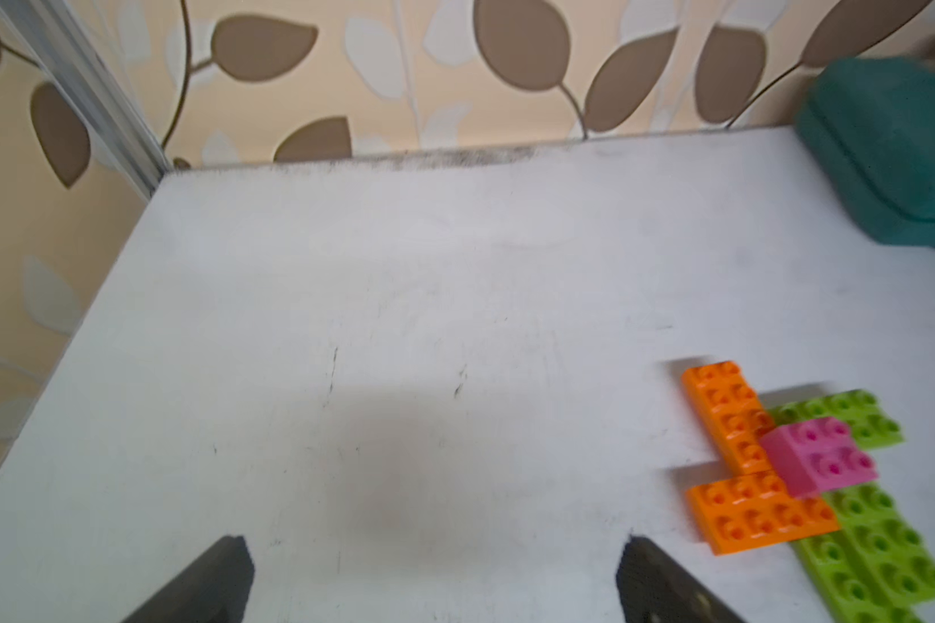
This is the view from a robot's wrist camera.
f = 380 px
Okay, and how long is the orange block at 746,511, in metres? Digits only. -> 0.065
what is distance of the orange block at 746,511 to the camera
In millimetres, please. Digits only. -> 199
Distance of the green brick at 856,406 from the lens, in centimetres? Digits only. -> 22.4
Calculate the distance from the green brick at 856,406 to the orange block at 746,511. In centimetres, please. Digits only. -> 10.1
